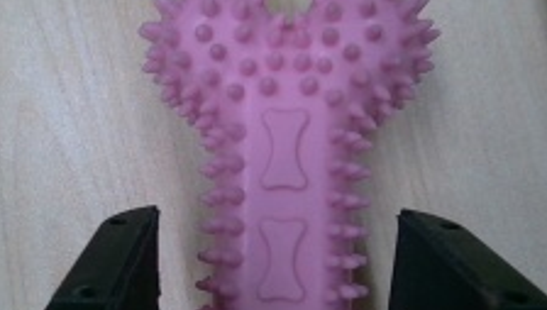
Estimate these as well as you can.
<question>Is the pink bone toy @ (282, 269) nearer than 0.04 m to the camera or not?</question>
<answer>no</answer>
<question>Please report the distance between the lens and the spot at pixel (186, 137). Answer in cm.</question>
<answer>13.1 cm</answer>
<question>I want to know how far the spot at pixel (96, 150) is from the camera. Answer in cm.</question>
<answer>13.0 cm</answer>
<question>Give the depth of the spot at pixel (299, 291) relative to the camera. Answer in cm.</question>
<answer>9.8 cm</answer>
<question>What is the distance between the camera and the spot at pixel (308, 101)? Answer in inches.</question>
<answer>4.2 in</answer>
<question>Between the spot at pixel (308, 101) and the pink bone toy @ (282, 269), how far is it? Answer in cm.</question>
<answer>3.3 cm</answer>
